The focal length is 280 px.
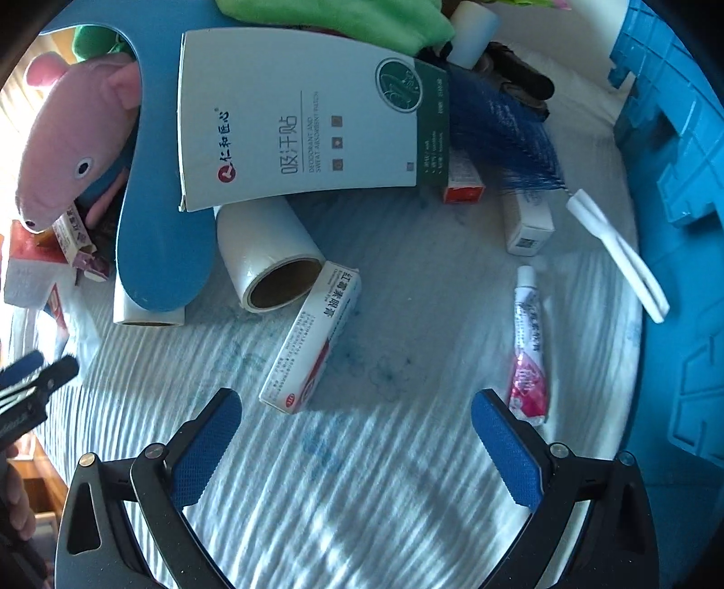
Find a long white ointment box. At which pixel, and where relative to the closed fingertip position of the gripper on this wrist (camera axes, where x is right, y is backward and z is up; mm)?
[311,337], offset (-20, 12, 24)

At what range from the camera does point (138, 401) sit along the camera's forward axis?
13.1 cm

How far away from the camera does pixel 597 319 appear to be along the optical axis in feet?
0.419

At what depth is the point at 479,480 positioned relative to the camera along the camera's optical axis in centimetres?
11.4

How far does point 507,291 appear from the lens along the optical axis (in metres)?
0.138

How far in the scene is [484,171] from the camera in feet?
0.521

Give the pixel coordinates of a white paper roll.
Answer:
(271,258)

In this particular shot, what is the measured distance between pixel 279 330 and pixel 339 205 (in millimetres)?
80

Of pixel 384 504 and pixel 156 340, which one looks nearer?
pixel 384 504

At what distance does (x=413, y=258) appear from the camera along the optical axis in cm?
14.7

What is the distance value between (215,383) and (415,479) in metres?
0.115

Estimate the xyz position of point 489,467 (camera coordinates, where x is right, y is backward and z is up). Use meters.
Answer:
(0.068, -0.115, -0.081)

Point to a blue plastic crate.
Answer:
(678, 181)

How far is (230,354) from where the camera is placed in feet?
0.455

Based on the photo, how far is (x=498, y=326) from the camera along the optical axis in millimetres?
134

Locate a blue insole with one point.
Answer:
(158, 234)

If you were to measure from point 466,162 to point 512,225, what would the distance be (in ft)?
0.155

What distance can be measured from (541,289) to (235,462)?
0.195m

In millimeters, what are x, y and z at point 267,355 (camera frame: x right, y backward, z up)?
(-46, -139, -24)
